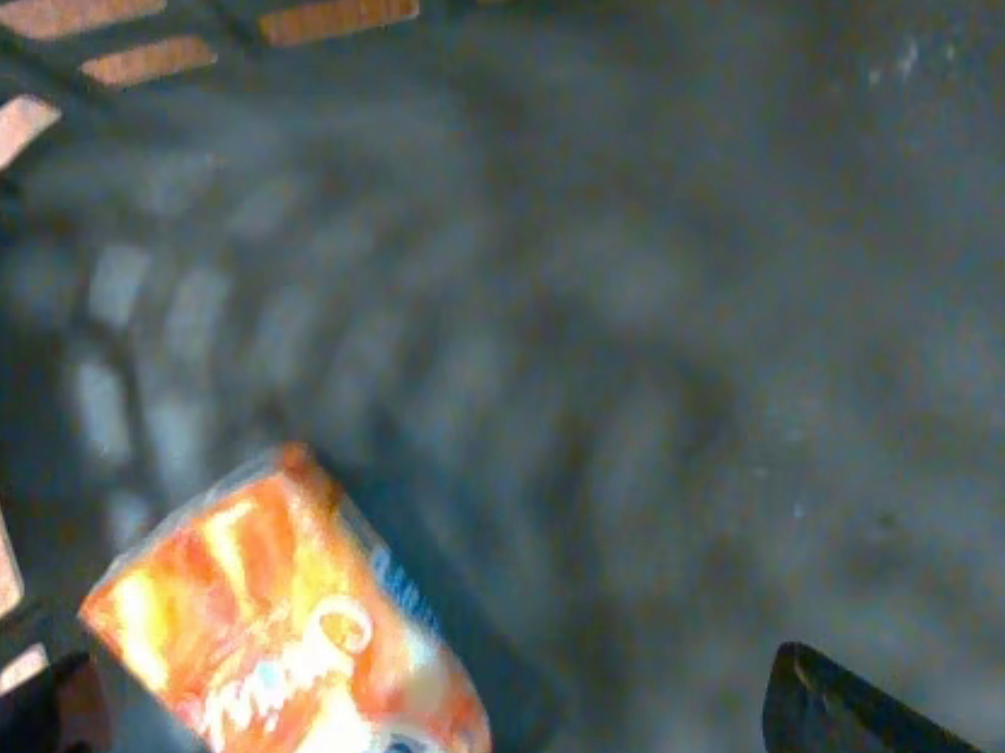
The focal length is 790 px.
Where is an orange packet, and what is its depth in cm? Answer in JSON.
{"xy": [240, 613], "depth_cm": 15.0}
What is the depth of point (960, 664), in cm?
17.3
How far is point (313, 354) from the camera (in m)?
0.167
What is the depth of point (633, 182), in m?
0.157
